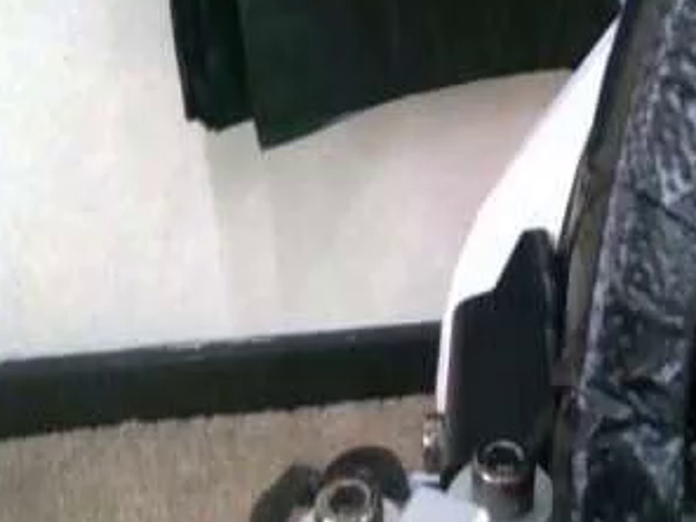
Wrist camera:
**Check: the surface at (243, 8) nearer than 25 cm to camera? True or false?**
False

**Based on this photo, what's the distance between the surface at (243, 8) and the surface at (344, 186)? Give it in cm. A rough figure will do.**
15 cm

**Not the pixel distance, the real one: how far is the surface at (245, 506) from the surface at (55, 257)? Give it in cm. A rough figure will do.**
17 cm

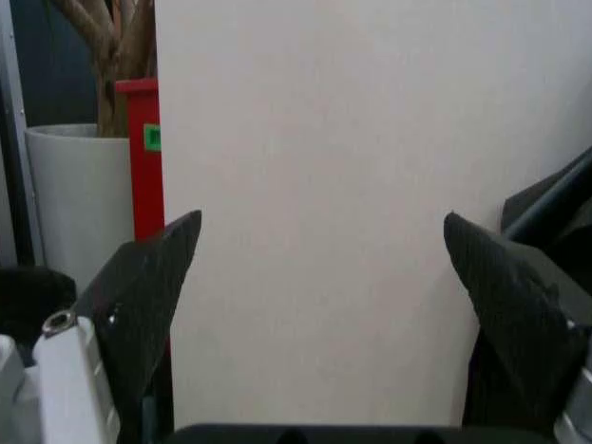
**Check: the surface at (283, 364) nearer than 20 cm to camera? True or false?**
False

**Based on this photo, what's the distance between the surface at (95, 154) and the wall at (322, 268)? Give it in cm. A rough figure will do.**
57 cm

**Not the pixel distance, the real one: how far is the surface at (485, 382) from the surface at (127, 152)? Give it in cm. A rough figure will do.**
75 cm

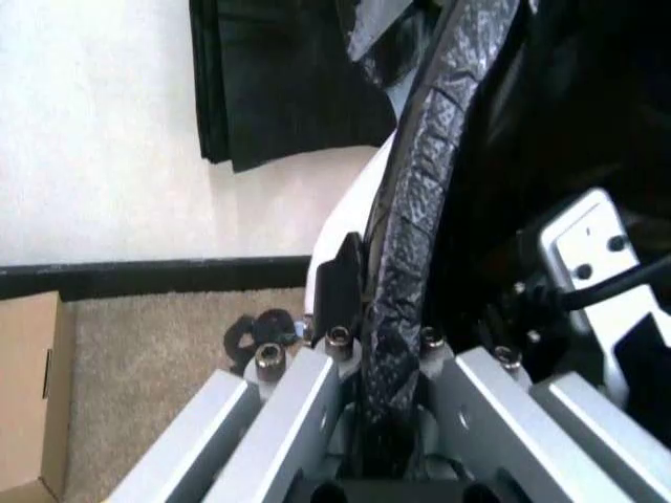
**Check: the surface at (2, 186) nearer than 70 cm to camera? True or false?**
True

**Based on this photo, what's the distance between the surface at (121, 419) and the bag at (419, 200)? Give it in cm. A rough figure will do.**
47 cm

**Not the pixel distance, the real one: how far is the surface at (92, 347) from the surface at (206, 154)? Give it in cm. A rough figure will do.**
27 cm

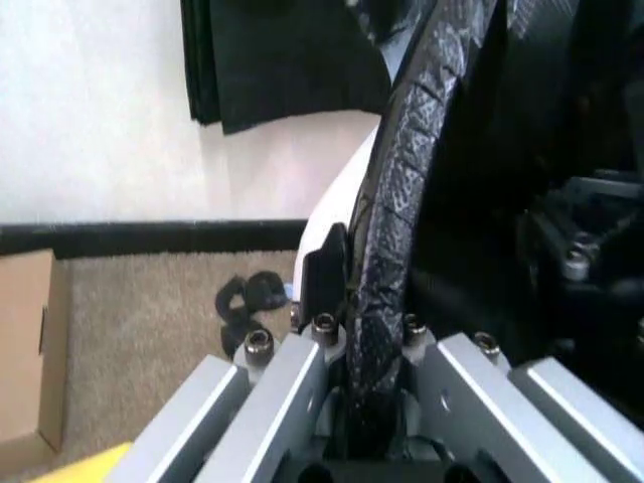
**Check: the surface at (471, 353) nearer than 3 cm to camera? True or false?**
False

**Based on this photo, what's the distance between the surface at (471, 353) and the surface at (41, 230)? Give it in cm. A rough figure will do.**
57 cm

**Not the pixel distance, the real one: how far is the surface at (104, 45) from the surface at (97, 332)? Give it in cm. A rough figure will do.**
28 cm

